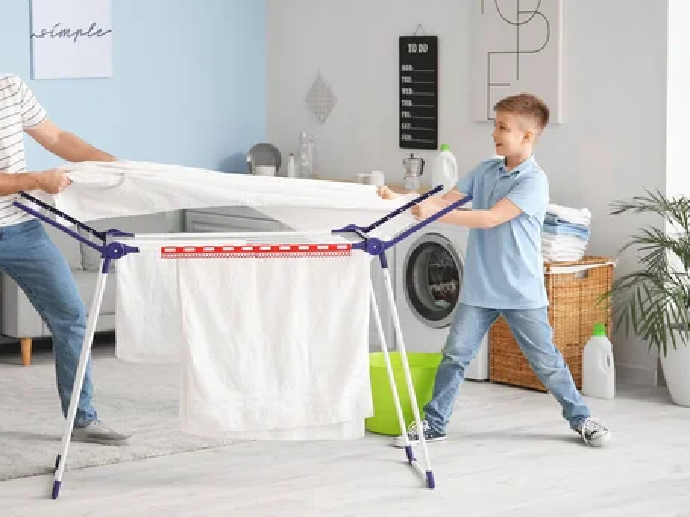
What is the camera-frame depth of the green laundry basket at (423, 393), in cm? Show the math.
Opposite edges: (394, 351), (394, 436)
Real size parallel to the image plane ≈ 30.9 cm
Size in the image = 436 - 351 = 85 px
Focal length ≈ 1400 px
Distance = focal length × real size / size in the image = 1400 × 30.9 / 85 = 508.9 cm
